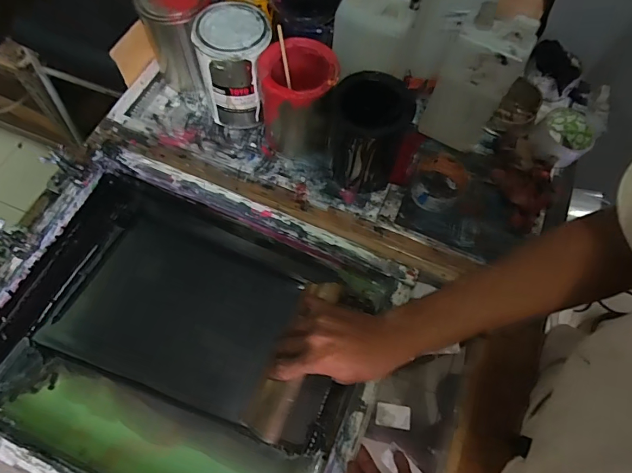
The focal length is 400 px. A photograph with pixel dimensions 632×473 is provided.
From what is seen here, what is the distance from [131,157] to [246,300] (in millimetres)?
263

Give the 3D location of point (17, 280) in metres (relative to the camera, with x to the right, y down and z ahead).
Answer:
(-0.374, 0.055, 0.507)

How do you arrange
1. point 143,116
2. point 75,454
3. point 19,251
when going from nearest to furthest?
point 75,454, point 19,251, point 143,116

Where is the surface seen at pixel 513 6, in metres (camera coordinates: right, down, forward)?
(0.331, -0.386, 0.677)

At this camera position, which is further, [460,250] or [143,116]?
[143,116]

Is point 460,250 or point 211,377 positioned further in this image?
point 460,250

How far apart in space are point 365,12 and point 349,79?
3.19 inches

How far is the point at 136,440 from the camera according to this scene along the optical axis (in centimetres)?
46.7

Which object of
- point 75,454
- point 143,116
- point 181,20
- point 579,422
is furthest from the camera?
point 143,116

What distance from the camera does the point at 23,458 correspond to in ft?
1.390

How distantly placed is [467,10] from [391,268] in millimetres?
405

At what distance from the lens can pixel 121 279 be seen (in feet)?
1.761

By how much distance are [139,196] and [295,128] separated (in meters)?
0.253

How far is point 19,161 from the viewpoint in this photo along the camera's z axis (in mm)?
1402

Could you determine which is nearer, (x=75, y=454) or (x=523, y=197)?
(x=75, y=454)

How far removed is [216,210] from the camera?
587 mm

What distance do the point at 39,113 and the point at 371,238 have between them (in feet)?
3.769

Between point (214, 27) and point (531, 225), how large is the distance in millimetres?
534

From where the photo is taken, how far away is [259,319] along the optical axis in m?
0.542

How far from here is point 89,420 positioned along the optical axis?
1.547ft

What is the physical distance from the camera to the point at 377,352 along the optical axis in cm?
40.3

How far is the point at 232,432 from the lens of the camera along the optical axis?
0.481 metres

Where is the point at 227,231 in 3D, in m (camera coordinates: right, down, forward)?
(-0.127, -0.007, 0.581)
